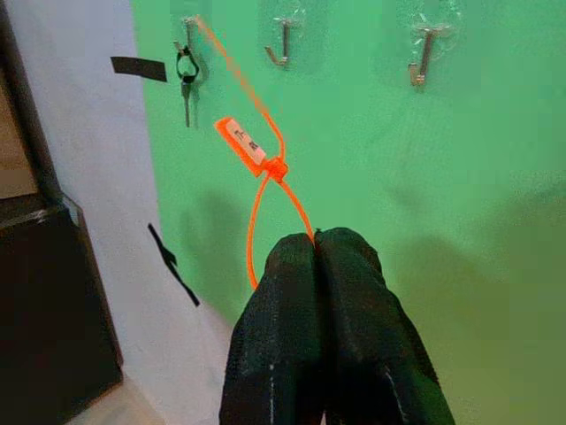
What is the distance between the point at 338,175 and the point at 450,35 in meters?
0.092

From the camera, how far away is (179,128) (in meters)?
0.320

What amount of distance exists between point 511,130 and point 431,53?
48mm

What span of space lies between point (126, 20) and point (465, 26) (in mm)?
294

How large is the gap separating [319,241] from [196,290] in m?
0.353

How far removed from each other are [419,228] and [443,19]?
9.9 cm

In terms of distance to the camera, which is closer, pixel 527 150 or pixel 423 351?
pixel 423 351

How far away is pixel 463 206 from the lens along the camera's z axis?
170mm

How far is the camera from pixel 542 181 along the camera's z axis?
145 mm

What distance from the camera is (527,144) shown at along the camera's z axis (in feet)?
0.475

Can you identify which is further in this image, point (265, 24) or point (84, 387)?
point (84, 387)

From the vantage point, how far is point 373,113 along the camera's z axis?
0.614 feet

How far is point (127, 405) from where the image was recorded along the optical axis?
86.1 centimetres

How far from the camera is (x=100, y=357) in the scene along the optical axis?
2.734 feet

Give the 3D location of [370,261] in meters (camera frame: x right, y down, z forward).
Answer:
(0.020, 0.012, 0.082)

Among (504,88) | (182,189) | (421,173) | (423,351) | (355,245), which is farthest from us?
(182,189)

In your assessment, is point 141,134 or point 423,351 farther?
point 141,134

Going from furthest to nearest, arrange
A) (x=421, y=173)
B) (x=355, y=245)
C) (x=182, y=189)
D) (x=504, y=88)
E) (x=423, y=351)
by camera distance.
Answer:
(x=182, y=189)
(x=421, y=173)
(x=504, y=88)
(x=355, y=245)
(x=423, y=351)

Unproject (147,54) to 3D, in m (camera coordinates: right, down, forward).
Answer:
(-0.120, -0.136, 0.315)

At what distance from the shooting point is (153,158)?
376 millimetres

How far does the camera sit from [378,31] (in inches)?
6.76

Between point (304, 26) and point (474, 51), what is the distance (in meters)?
0.091

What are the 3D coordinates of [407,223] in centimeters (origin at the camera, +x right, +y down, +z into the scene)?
(6.7, 0.8, 19.4)
